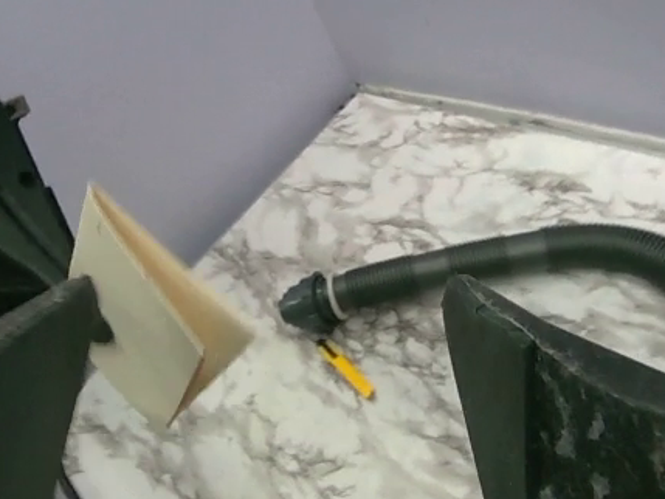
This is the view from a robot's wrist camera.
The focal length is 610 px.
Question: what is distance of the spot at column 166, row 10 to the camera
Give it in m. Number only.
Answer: 0.794

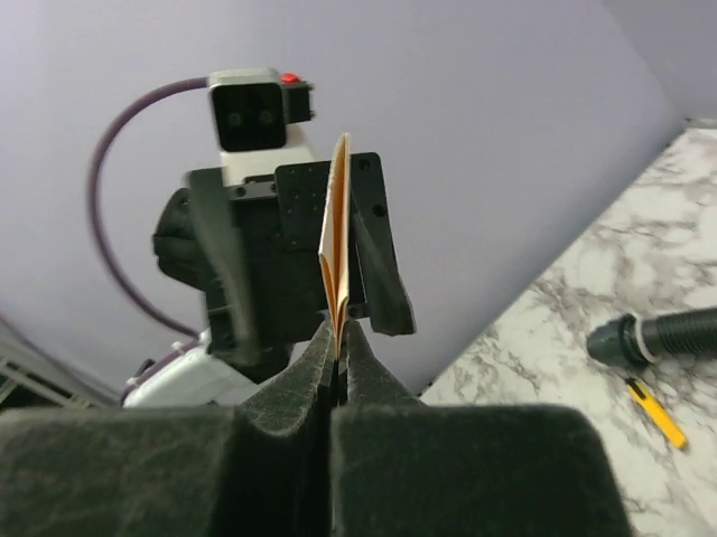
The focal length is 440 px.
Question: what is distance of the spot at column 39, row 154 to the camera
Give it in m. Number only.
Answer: 0.642

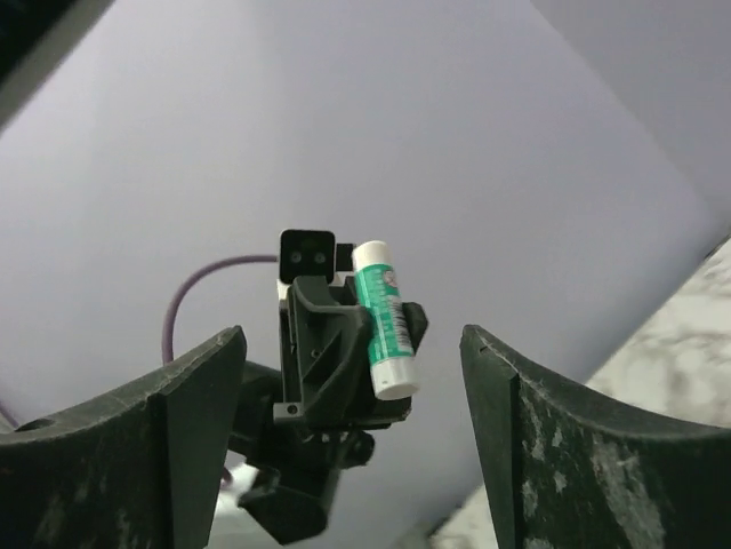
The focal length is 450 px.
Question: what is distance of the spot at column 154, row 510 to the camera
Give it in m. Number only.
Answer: 0.087

